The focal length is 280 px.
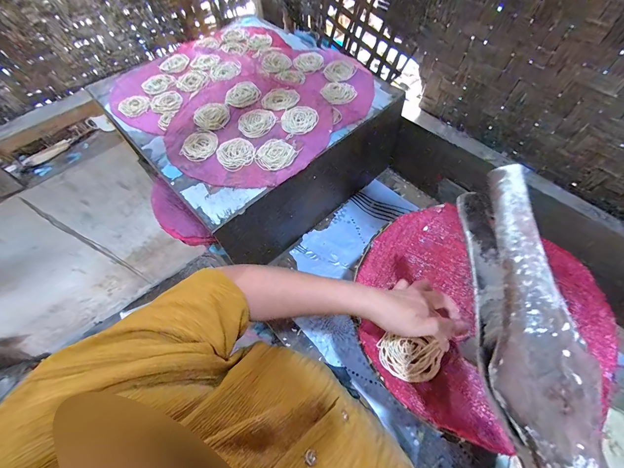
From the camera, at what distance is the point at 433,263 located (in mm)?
462

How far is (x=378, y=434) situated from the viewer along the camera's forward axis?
308 mm

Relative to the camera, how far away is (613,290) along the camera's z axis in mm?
594

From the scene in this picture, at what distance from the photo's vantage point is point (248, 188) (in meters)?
0.520

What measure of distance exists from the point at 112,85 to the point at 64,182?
0.391 m

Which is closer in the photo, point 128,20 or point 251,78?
point 251,78

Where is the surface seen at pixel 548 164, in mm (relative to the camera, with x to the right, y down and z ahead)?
(549, -162, 656)

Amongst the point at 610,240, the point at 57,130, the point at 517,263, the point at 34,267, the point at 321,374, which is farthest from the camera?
the point at 34,267

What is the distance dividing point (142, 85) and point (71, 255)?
2.440 ft

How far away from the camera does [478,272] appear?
0.259 meters

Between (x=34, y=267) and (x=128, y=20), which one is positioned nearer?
(x=128, y=20)

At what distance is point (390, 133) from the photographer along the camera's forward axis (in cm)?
71.1

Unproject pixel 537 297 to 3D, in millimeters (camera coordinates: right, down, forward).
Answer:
(164, 46, 205)

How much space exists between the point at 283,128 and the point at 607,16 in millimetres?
566

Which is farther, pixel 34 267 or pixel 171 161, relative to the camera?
pixel 34 267

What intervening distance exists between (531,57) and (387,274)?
0.534 meters

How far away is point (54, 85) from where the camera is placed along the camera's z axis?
33.23 inches

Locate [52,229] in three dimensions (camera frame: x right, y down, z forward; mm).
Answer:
(-884, -14, 959)

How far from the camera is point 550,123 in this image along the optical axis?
1.999 feet

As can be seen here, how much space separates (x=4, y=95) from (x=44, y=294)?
67.8cm

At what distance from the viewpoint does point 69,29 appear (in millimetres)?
793

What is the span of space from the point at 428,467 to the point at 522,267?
18.54 inches

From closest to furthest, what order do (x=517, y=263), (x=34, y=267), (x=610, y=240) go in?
(x=517, y=263)
(x=610, y=240)
(x=34, y=267)
